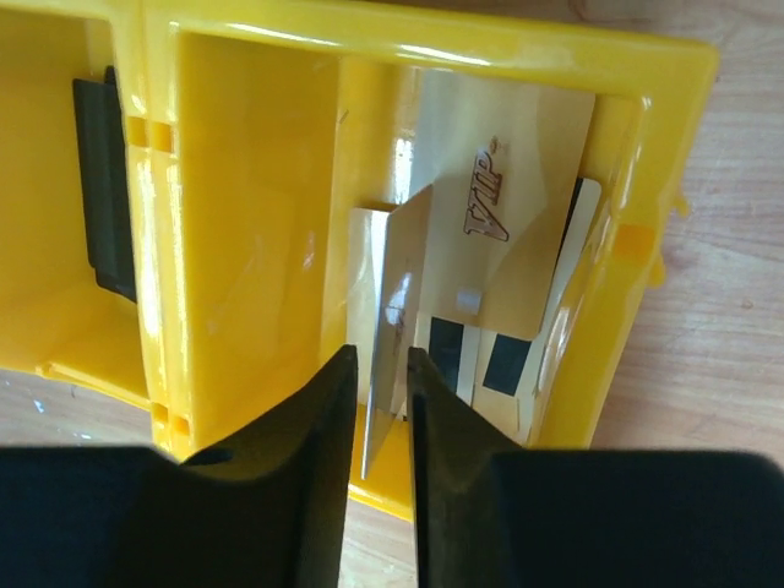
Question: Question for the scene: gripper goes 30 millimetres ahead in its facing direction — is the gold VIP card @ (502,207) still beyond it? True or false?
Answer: True

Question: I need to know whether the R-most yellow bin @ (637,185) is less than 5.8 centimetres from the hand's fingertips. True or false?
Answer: False

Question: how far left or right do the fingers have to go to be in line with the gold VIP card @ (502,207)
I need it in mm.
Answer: right by 38

